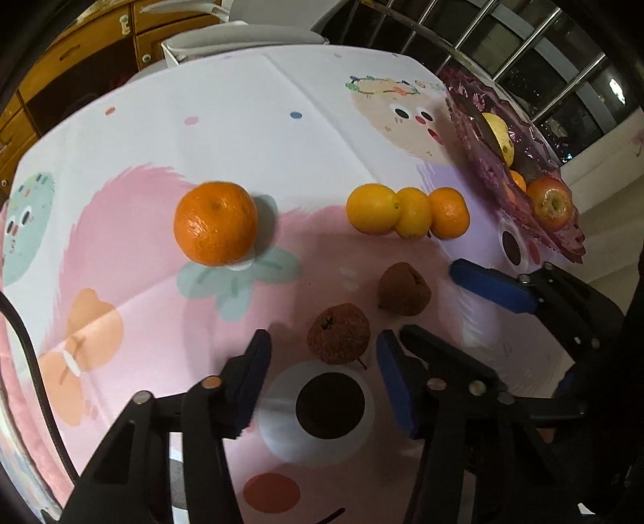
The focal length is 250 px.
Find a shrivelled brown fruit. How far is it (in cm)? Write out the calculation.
Location: (338, 339)
Edges: (322, 360), (359, 308)
Span in pixels = √((359 − 322)² + (360 − 308)²) = 64 px
Actual span ≈ 3.3 cm
Distance from the camera = focal length × actual span / span in pixels = 250 × 3.3 / 64 = 12.9 cm
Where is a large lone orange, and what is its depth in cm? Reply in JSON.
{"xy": [216, 223], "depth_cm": 10.5}
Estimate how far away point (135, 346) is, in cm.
10.7
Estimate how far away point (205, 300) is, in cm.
12.6
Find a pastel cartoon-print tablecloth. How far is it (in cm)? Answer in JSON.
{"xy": [322, 101], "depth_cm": 19.8}
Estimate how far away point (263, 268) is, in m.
0.140
